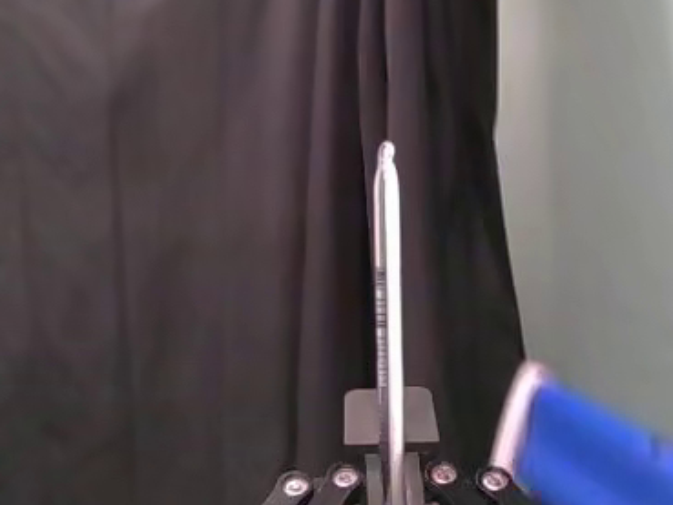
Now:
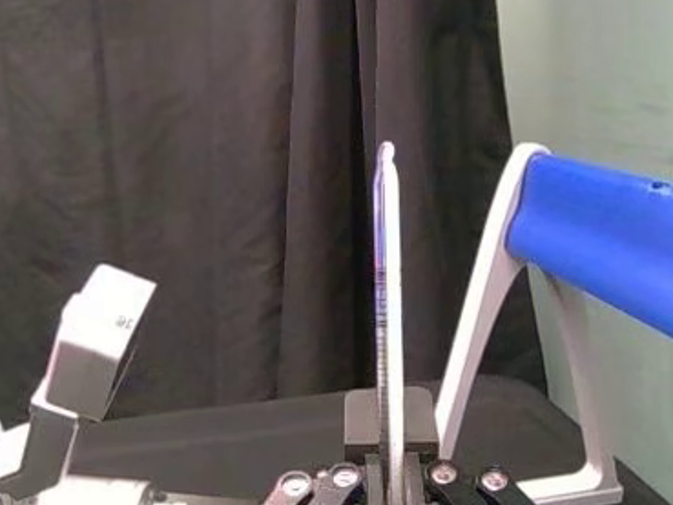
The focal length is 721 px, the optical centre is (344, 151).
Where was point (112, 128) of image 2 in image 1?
[127, 294]
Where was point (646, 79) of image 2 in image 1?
[646, 255]
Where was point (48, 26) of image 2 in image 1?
[70, 195]
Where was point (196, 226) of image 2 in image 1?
[207, 394]
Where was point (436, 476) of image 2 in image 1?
on the gripper
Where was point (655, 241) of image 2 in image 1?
out of view
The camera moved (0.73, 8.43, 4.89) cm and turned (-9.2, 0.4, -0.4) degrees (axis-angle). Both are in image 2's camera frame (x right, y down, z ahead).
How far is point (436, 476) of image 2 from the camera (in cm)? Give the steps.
In image 1: it moves with the camera, so can't triangulate
Depth ~ 14.2 cm
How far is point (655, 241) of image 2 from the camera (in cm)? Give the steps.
In image 1: out of view, so can't triangulate
Depth ~ 35.7 cm
